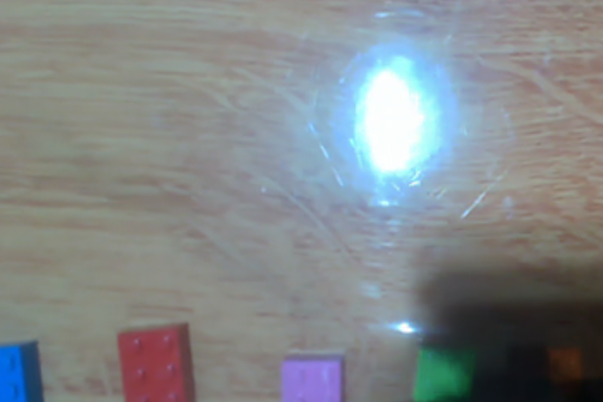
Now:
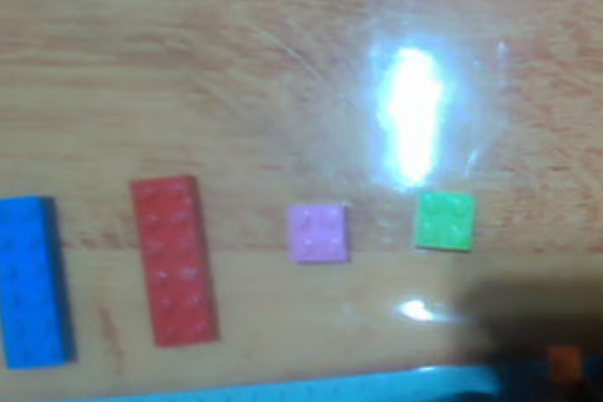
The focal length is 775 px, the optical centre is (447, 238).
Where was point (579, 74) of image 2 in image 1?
[581, 230]
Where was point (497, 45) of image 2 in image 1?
[500, 198]
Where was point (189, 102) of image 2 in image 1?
[184, 246]
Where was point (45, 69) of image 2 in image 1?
[33, 209]
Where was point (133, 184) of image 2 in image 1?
[121, 335]
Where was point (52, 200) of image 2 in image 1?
[34, 345]
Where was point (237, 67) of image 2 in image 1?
[235, 212]
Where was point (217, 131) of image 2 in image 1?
[211, 276]
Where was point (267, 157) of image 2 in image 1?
[262, 303]
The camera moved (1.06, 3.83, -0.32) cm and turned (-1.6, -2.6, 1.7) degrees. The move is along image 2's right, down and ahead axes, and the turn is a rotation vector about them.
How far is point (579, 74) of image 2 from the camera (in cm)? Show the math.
In image 1: (581, 230)
Lens distortion: small
Without the rotation = (581, 230) rotated by (1.6, 2.6, -1.7) degrees = (617, 204)
Parallax in y = 204 − 74 = 130 px
Pixels from centre = 204 − 238 = -34 px
Depth = (focal length × move down − pixels from centre × move ahead) / parallax = (775 × 3.83 − (-34) × (-0.32)) / 130 = (2968.25 − 10.88) / 130 = 2957.37 / 130 = 22.7 cm
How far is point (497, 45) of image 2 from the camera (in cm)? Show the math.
In image 1: (500, 198)
Lens distortion: small
Without the rotation = (500, 198) rotated by (1.6, 2.6, -1.7) degrees = (534, 174)
Parallax in y = 174 − 45 = 129 px
Pixels from centre = 174 − 238 = -64 px
Depth = (focal length × move down − pixels from centre × move ahead) / parallax = (775 × 3.83 − (-64) × (-0.32)) / 129 = (2968.25 − 20.48) / 129 = 2947.77 / 129 = 22.9 cm
